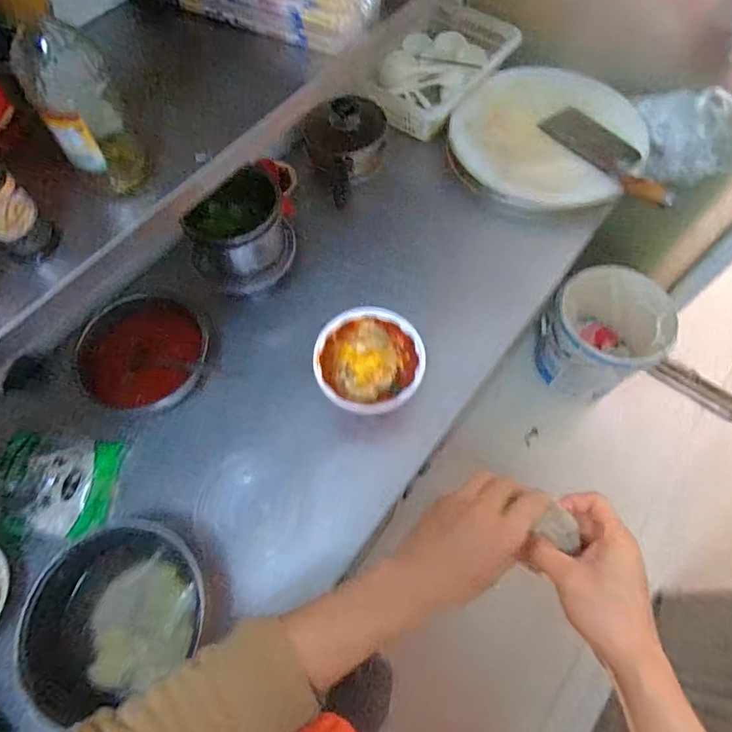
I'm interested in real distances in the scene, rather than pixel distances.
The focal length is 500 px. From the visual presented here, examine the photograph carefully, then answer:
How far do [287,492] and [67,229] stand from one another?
0.48 m

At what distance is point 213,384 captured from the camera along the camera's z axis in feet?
2.64

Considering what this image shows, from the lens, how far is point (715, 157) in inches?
39.87

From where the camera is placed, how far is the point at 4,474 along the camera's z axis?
700 mm

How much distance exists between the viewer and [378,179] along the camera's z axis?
0.96 meters

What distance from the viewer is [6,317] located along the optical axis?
416 mm

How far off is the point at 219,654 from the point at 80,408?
0.51 metres

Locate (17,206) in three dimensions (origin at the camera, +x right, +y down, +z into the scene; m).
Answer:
(-0.286, -0.131, 0.388)

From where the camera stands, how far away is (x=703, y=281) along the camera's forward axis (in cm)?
126.9

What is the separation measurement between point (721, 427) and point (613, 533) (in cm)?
140.8

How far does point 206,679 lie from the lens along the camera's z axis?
37.1cm

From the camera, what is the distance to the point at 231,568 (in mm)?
711

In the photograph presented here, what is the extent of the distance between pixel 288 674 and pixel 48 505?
50.0 centimetres

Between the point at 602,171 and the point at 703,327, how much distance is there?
956 mm

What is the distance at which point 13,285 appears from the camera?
0.41 metres

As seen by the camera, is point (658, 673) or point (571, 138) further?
point (571, 138)

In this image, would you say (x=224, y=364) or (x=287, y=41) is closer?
(x=287, y=41)

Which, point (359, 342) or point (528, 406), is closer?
point (359, 342)

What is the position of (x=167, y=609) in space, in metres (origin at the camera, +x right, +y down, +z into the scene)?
(-0.263, 0.315, 0.687)

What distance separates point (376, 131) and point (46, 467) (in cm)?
79.4

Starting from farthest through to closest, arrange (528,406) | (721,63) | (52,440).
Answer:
1. (528,406)
2. (721,63)
3. (52,440)

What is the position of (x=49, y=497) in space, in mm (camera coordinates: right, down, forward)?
(-447, 180, 710)

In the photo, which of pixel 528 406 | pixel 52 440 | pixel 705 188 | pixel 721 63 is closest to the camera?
pixel 52 440
